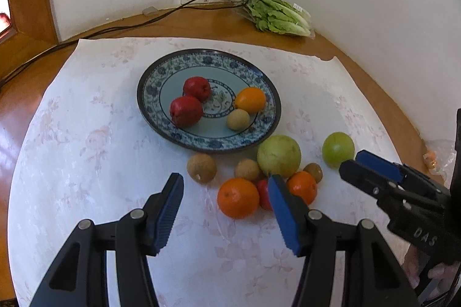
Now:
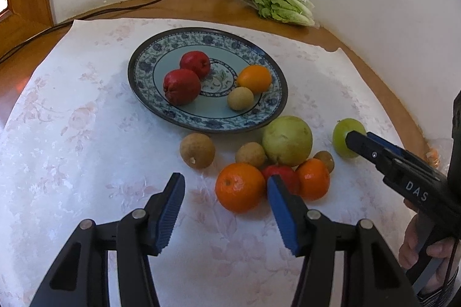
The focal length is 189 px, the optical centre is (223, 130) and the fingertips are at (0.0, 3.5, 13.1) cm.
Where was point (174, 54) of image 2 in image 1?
[177, 76]
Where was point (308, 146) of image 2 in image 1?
[295, 162]
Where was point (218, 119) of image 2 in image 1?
[218, 138]
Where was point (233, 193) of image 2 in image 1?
[232, 203]
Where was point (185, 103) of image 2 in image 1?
[190, 125]
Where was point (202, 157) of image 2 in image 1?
[206, 174]
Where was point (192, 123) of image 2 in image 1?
[196, 144]
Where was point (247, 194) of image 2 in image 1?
[243, 204]
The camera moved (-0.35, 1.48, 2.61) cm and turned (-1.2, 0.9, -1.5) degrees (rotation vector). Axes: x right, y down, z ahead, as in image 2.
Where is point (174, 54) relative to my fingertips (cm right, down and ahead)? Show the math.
Match in image 1: (177, 76)
Lens distortion: too large to triangulate
Depth by eye: about 21.1 cm
Right of the camera: about -6.1 cm
Down from the camera: about -9.3 cm
From the fingertips = (right, down, depth) - fingertips = (-6.1, -9.3, 21.1) - (0.0, 3.5, 13.1) = (-6.1, -12.8, 8.0) cm
Would the fingertips close on that exact spot? no
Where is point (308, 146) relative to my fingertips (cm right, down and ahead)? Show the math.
Match in image 1: (295, 162)
Lens distortion: too large to triangulate
Depth by eye: about 14.0 cm
Right of the camera: about 6.7 cm
Down from the camera: about 1.3 cm
From the fingertips = (right, down, depth) - fingertips = (6.7, 1.3, 14.0) - (0.0, 3.5, 13.1) = (6.7, -2.2, 0.9) cm
Would the fingertips close on that exact spot? no
